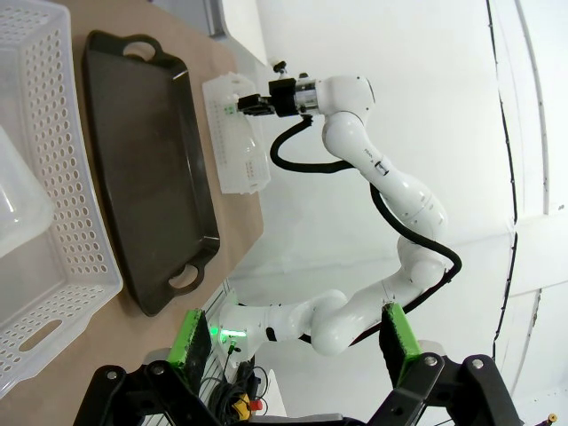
<question>Depth of pixel (503, 364) from the viewer?
[a] 3.39 m [b] 1.68 m</question>
<answer>[b]</answer>
<question>1 m: is pixel (494, 343) farther than that from the camera?
[a] Yes [b] No</question>
<answer>[a]</answer>
<question>I'd like to know which is nearer the camera: pixel (502, 309) or pixel (102, 72).
[a] pixel (102, 72) [b] pixel (502, 309)</question>
<answer>[a]</answer>
<question>Can you see whether pixel (543, 260) or pixel (262, 148) is farther from the camera?
[a] pixel (543, 260) [b] pixel (262, 148)</question>
<answer>[a]</answer>
